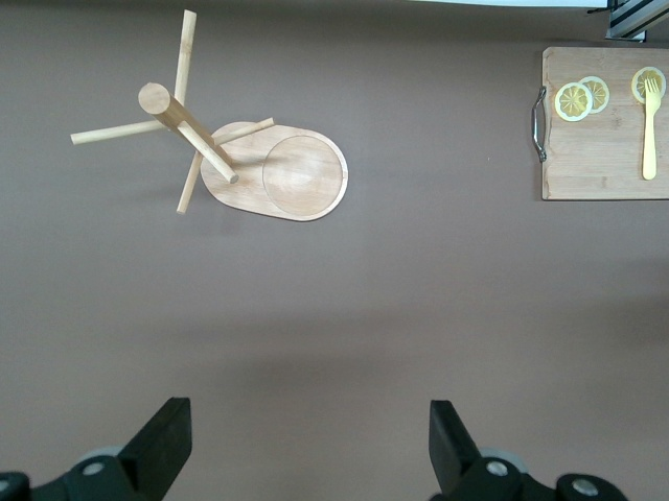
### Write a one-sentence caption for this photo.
A wooden rack with pegs stands on a grey surface, with a wooden board holding lemon slices and a fork off to the right.

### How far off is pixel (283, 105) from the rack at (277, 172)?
Straight line: 10.2 centimeters.

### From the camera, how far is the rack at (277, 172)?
It's roughly 60.6 centimeters from the lens.

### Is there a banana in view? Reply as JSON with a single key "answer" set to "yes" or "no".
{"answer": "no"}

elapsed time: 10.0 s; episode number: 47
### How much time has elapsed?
10.0 s

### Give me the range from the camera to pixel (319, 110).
I'd say 61.3 centimeters.

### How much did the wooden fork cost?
Can't tell from the photo.

